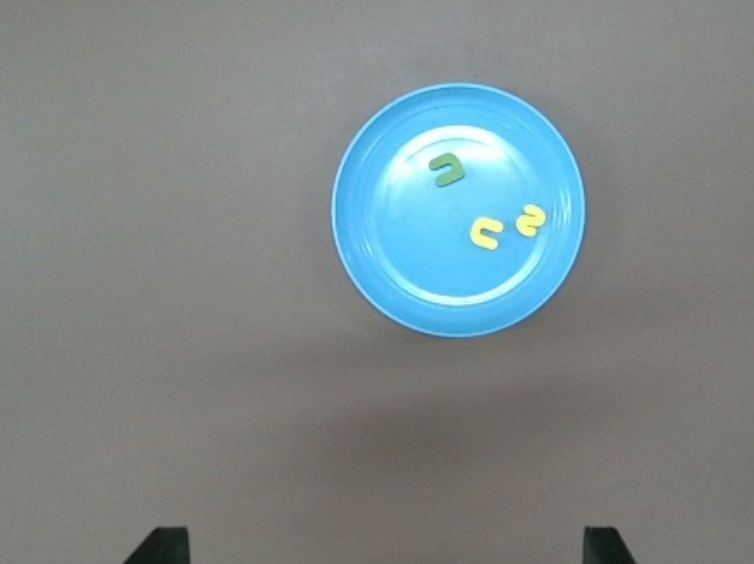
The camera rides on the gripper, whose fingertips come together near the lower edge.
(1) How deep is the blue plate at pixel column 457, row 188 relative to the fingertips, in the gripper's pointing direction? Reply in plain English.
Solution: Something like 38.0 centimetres.
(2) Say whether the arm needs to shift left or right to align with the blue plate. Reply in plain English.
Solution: Right, no doubt.
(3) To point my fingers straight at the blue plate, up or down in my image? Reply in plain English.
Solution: Direction: up.
